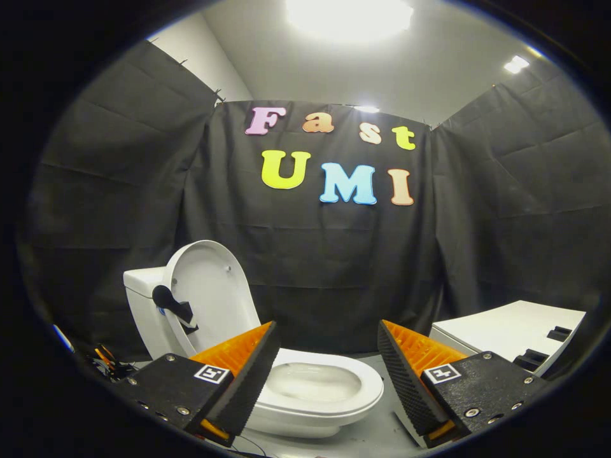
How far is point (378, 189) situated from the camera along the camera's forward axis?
4.232ft

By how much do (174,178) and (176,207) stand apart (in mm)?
220

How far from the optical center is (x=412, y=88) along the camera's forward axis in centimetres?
151.6

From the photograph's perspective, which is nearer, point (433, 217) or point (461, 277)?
point (461, 277)

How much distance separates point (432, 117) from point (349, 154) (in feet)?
5.197

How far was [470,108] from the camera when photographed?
0.748 meters

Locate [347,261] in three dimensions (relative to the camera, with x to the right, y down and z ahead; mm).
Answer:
(259, 237, 1255)

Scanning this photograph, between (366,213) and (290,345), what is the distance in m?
1.184

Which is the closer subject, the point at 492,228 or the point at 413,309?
the point at 492,228

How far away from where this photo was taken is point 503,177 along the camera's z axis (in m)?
0.592

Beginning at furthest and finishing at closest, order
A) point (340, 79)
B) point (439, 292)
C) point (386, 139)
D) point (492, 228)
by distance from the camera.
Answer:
point (340, 79)
point (386, 139)
point (439, 292)
point (492, 228)

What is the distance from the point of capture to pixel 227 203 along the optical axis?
1273mm

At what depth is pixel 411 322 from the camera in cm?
117.8

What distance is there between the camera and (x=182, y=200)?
3.964ft

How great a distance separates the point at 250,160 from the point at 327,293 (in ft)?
3.766

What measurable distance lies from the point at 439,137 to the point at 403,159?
391mm

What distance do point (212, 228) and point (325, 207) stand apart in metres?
0.756

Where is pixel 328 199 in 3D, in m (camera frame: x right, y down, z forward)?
(0.146, -0.218, 1.299)

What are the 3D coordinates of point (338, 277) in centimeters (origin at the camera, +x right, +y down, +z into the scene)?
(20.5, 35.3, 124.9)

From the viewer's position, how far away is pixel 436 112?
1662mm

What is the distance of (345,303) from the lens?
4.044 ft

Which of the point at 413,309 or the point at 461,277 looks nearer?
the point at 461,277

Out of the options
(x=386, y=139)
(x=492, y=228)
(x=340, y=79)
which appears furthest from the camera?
(x=340, y=79)
